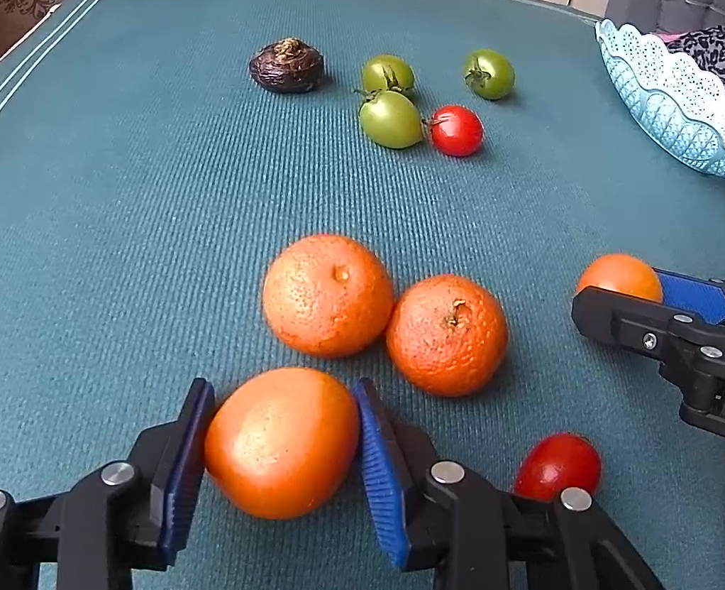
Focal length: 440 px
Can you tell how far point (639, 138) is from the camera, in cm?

Approximately 29.4cm

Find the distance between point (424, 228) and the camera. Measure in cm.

Approximately 18.5cm

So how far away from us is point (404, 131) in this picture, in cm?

Approximately 20.3cm

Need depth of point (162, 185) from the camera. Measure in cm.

Approximately 17.3cm

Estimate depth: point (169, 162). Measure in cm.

Approximately 18.2cm

